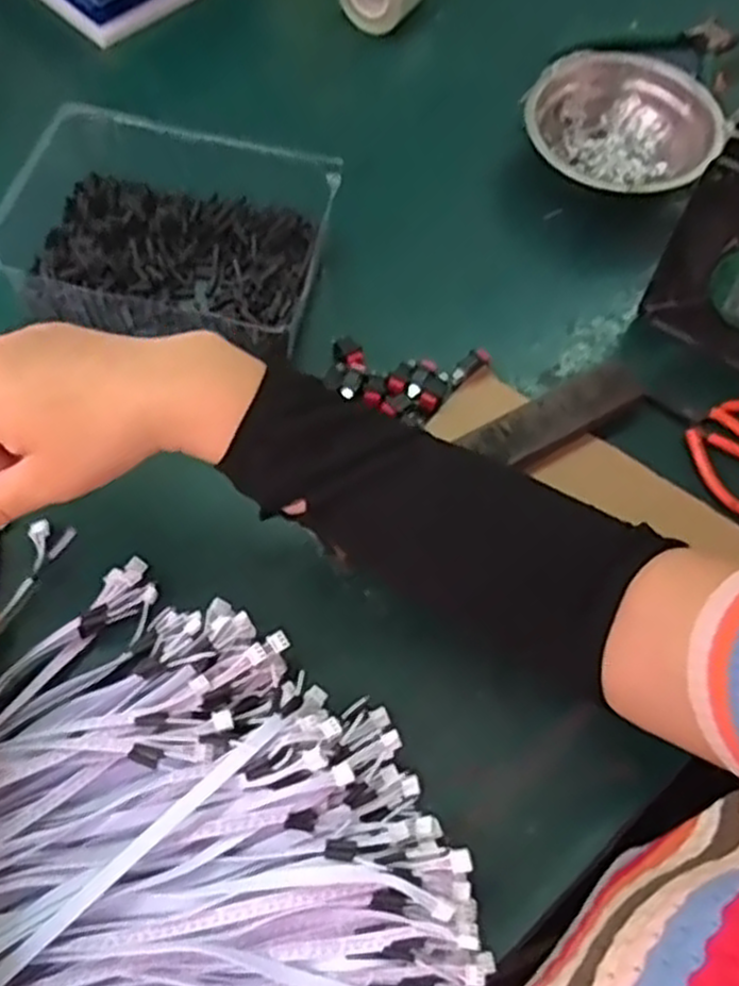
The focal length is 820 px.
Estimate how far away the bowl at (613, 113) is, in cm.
56.5
